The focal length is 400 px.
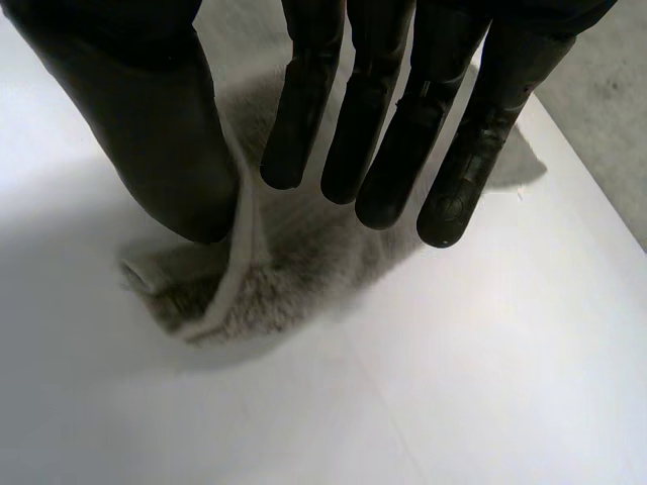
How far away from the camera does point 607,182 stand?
54.0 centimetres

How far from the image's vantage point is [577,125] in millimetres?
547

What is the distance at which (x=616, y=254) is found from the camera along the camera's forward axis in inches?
17.98

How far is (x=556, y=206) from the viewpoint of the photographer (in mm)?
406

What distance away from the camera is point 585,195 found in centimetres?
48.8

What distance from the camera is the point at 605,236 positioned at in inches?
18.17

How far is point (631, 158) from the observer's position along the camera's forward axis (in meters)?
0.516

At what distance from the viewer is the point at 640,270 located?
482 millimetres

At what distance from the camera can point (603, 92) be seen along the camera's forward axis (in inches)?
20.43
